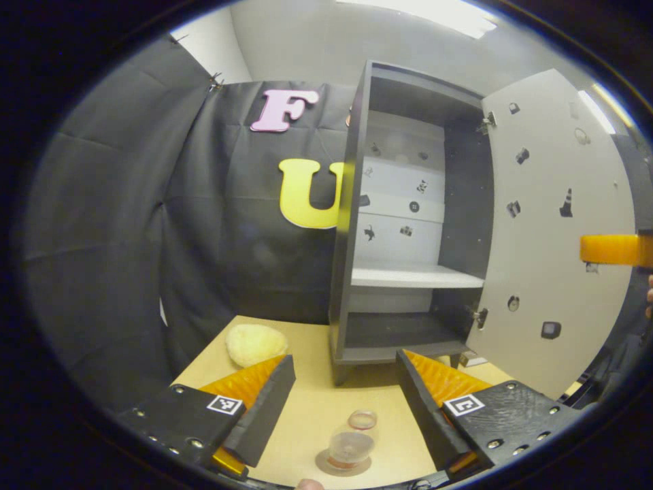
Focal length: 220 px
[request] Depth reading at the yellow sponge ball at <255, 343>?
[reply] 19.1 inches
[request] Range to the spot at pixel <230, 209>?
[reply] 31.3 inches
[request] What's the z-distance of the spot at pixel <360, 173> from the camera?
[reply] 14.9 inches
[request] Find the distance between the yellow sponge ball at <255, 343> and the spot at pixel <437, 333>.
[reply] 19.8 inches
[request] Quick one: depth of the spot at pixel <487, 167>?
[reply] 17.4 inches
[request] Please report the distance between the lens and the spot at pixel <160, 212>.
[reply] 28.2 inches
